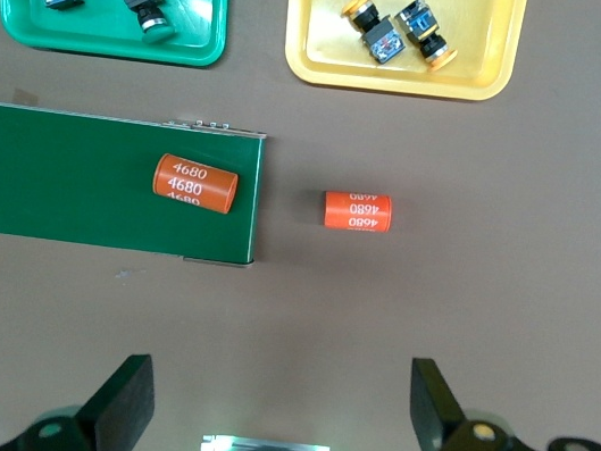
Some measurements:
For this photo, is the surface at column 449, row 46 or the surface at column 408, row 243 closer to the camera?
[1] the surface at column 408, row 243 [2] the surface at column 449, row 46
[2] the surface at column 449, row 46
The surface at column 544, row 22 is how far from the surface at column 449, row 46?
[1] 237 mm [2] 116 mm [3] 484 mm
[2] 116 mm
Depth of the surface at column 266, row 259 from the viewer?
[1] 908 mm [2] 401 mm [3] 603 mm [4] 1367 mm
[3] 603 mm
I'm trying to figure out how much farther back the surface at column 419, row 350 is than the surface at column 125, row 130. Any idea?
[1] 52 mm [2] 30 mm [3] 90 mm [4] 155 mm
[4] 155 mm
Distance between the surface at column 419, row 350 and the surface at column 266, row 259 please
[1] 114 mm [2] 172 mm [3] 261 mm
[3] 261 mm
From the camera's point of view, is the surface at column 467, row 57 more than 1000 mm away?
[1] No [2] Yes
[1] No
The surface at column 544, row 22 is how far from the camera?
[1] 1347 mm [2] 501 mm [3] 2210 mm [4] 822 mm
[2] 501 mm
